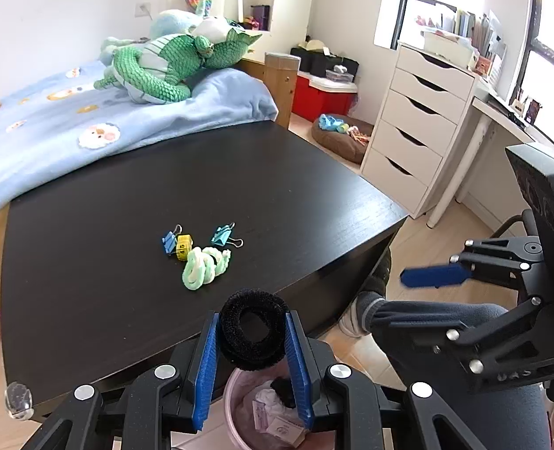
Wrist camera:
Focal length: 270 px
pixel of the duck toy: not in view
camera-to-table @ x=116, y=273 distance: 0.252 m
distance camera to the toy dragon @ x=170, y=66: 0.508 m
